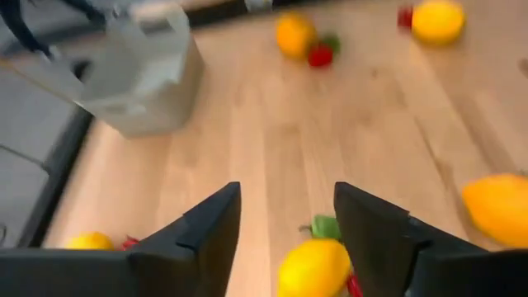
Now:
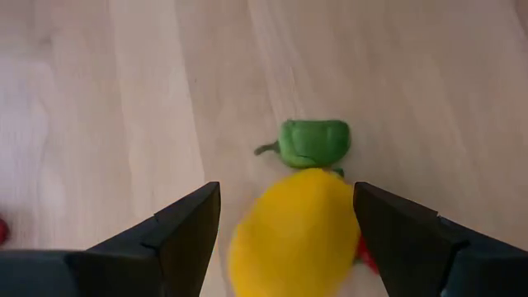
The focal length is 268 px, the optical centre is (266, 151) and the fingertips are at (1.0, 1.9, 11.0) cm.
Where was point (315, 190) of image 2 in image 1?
[327, 248]
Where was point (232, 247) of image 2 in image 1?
[277, 278]
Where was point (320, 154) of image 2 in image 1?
[333, 233]
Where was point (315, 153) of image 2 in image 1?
[330, 233]
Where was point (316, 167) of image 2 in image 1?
[330, 239]
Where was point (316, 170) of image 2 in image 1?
[330, 240]
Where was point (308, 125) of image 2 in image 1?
[327, 218]
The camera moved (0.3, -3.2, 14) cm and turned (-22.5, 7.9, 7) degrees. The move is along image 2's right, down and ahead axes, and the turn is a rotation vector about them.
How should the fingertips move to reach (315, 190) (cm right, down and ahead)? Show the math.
Same point in image 1: (327, 248)
Lens distortion: small
Corrected for the turn = (327, 248) rotated by (22.5, -7.9, -7) degrees = (291, 133)
Parallax in y = 133 - 190 = -57 px
Pixels from centre = 133 - 151 = -18 px
Depth = (focal length · move down - pixels from centre · move ahead) / parallax = (268 · (-3.2) - (-18) · 14) / (-57) = (-857.6 - (-252)) / (-57) = -605.6 / (-57) = 10.6 cm
Right of the camera = (x - centre x) · depth / focal length = (315 - 266) · 10.6 / 268 = 1.9 cm
Down from the camera = (y - centre y) · depth / focal length = (190 - 151) · 10.6 / 268 = 1.5 cm
From the fingertips = (right, down, depth) - fingertips = (1.9, 1.5, 10.6) - (1.0, 1.9, 11.0) = (0.9, -0.4, -0.4) cm
Would closing now pinch that exact spot? yes
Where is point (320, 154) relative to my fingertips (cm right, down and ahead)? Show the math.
Same point in image 1: (333, 233)
Lens distortion: small
Corrected for the turn = (333, 233) rotated by (22.5, -7.9, -7) degrees = (295, 119)
Parallax in y = 119 - 154 = -35 px
Pixels from centre = 119 - 151 = -32 px
Depth = (focal length · move down - pixels from centre · move ahead) / parallax = (268 · (-3.2) - (-32) · 14) / (-35) = (-857.6 - (-448)) / (-35) = -409.6 / (-35) = 11.7 cm
Right of the camera = (x - centre x) · depth / focal length = (320 - 266) · 11.7 / 268 = 2.4 cm
Down from the camera = (y - centre y) · depth / focal length = (154 - 151) · 11.7 / 268 = 0.1 cm
From the fingertips = (right, down, depth) - fingertips = (2.4, 0.1, 11.7) - (1.0, 1.9, 11.0) = (1.4, -1.8, 0.7) cm
Would closing now pinch that exact spot? maybe
